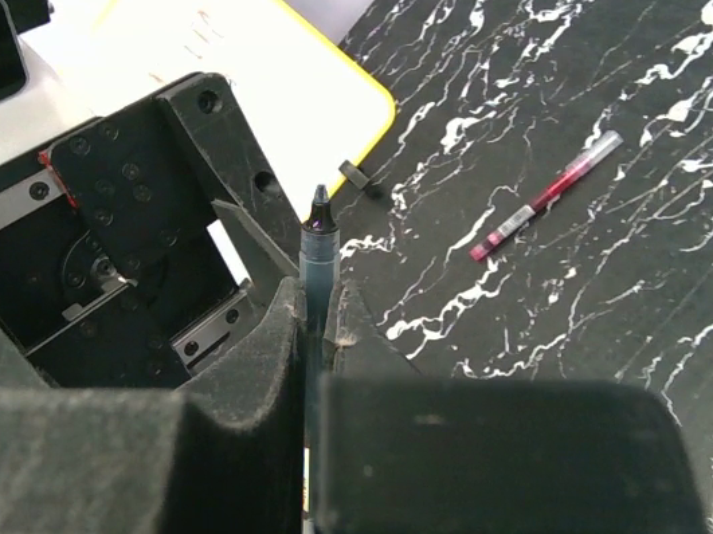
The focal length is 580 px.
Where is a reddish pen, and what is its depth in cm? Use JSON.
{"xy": [607, 142], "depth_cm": 43.5}
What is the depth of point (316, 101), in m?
0.55
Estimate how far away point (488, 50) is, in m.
0.57
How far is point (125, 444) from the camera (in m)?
0.03
